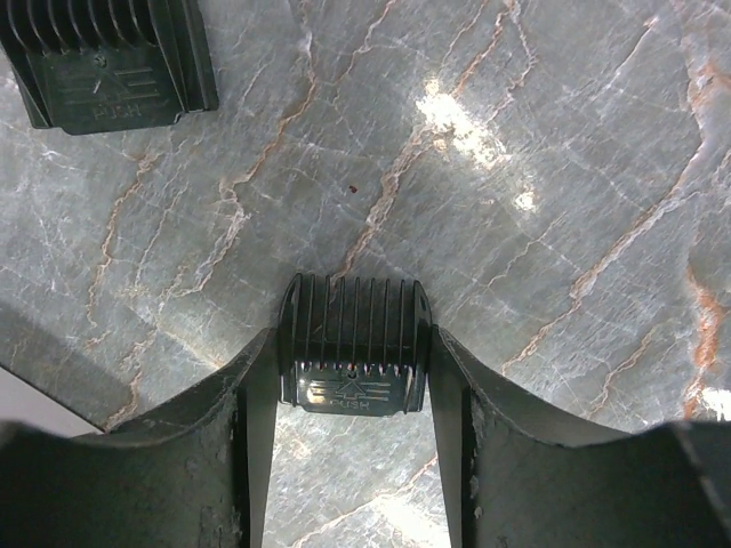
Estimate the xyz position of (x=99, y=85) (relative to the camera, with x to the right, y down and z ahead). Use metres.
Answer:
(-0.068, -0.049, 0.115)

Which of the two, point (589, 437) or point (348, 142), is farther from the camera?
point (348, 142)

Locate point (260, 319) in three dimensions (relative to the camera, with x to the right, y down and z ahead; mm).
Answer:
(-34, 15, 150)

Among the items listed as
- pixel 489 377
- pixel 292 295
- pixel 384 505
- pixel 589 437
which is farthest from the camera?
pixel 384 505

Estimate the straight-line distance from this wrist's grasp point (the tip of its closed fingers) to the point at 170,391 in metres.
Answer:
0.07

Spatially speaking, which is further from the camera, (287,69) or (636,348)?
(636,348)

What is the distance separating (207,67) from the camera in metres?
0.12

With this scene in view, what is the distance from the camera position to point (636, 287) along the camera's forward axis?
0.14 metres

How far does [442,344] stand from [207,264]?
78mm

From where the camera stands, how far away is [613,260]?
0.463ft

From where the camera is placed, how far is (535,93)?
4.86 inches

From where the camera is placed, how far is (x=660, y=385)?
15.8 cm

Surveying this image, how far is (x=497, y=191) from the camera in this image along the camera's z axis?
134 millimetres

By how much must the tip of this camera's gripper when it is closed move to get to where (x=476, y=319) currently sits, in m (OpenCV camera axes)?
(0.040, -0.006, 0.000)

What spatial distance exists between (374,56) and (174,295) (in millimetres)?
97

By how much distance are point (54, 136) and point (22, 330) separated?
0.07m

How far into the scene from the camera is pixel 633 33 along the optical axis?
0.12 m

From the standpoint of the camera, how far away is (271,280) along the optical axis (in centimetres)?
14.5

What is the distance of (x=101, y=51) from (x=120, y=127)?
0.02 meters

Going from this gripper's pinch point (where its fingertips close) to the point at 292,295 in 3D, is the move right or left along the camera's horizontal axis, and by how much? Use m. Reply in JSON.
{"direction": "left", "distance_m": 0.021}

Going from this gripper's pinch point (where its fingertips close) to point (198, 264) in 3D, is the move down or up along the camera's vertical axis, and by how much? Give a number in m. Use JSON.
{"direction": "up", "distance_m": 0.024}

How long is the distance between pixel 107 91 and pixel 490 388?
0.393ft

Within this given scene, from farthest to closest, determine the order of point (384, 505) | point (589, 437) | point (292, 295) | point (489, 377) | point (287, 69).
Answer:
point (384, 505), point (292, 295), point (287, 69), point (489, 377), point (589, 437)

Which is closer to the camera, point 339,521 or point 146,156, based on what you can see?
point 146,156

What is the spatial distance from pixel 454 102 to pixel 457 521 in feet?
0.35

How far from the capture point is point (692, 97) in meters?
0.12

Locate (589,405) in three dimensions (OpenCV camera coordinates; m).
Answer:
(0.083, 0.048, 0.162)
